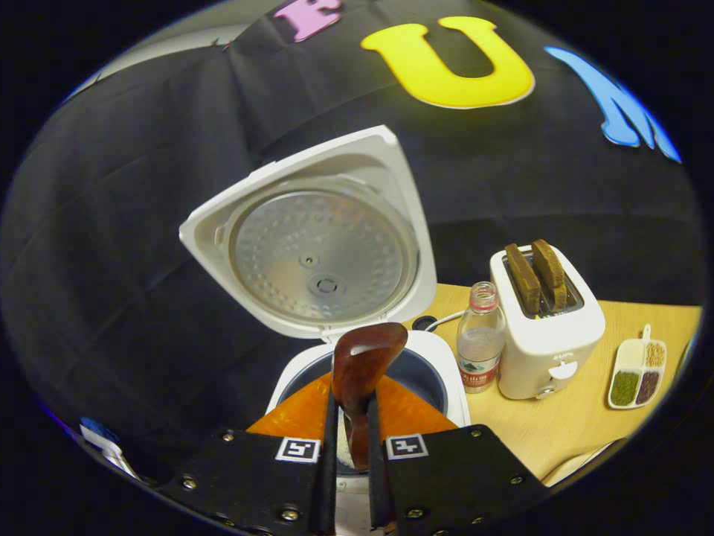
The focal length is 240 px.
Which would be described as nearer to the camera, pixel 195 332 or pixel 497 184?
pixel 497 184

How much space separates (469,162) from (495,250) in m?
0.220

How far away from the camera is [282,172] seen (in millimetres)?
145

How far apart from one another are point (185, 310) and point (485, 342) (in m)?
0.784

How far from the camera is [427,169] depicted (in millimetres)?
449

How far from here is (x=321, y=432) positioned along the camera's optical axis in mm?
73

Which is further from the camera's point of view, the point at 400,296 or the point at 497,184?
the point at 497,184

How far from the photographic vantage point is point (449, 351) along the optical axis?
0.229 meters

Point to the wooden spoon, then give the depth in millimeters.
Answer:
(362,365), 85 millimeters

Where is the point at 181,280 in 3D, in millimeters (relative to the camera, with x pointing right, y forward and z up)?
(-539, 596, -40)

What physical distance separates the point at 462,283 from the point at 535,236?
235 mm

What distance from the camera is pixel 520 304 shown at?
0.783ft

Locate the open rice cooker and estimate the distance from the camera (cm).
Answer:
(317, 253), 21.4 cm

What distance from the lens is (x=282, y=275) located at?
232 mm

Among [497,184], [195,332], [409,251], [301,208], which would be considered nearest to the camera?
[301,208]

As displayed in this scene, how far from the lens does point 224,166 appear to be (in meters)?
0.606

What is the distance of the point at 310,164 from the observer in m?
0.144

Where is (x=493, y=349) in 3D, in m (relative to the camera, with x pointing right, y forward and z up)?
(0.155, 0.225, -0.103)

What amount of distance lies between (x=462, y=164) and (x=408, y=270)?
331 millimetres
